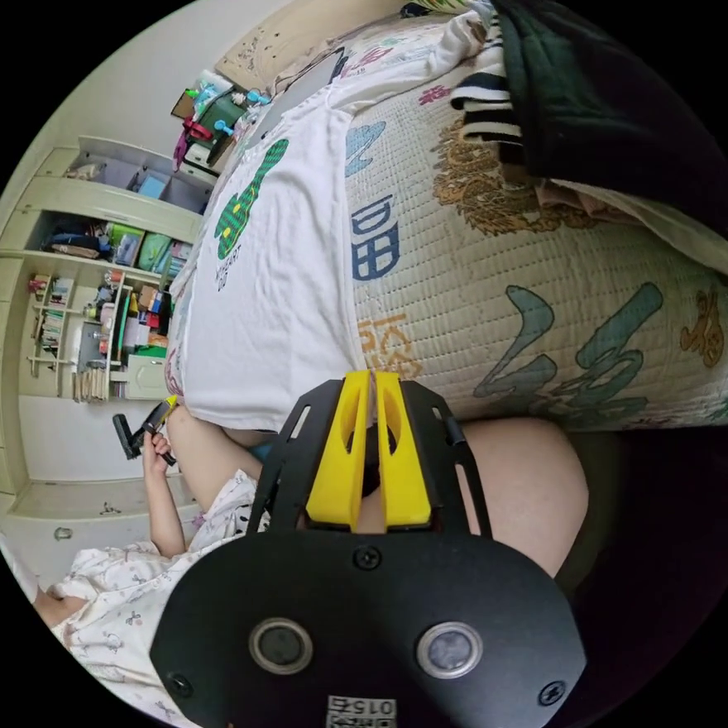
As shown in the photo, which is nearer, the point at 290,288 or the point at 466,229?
the point at 466,229

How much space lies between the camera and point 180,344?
29.58 inches

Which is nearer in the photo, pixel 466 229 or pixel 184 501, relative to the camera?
pixel 466 229

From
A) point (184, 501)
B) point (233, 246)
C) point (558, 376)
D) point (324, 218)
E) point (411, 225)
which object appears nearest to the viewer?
point (558, 376)

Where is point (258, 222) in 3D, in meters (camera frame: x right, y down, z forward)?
(-0.205, -0.278, 0.386)

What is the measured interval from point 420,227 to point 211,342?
479mm

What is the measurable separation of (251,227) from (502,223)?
0.457 metres

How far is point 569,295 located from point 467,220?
102 millimetres

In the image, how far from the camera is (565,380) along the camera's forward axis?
14.2 centimetres

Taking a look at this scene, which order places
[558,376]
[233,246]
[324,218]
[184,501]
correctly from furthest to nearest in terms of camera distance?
[184,501] → [233,246] → [324,218] → [558,376]

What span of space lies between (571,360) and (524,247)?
90 mm

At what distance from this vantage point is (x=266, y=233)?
13.97 inches

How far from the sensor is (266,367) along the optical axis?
0.300 m

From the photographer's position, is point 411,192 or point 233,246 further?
point 233,246

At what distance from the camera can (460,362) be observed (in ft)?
0.600

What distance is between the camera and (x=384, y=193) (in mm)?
223

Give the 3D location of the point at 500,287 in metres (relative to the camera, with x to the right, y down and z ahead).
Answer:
(0.102, -0.058, 0.152)

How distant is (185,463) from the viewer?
1.724 ft

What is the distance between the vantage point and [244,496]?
1.570 ft

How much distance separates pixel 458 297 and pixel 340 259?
137mm

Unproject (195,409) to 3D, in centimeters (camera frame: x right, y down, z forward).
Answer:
(-44.7, 11.4, 51.5)

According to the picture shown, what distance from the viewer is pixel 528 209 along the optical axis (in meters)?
0.134

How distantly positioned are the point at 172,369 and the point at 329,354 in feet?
3.058
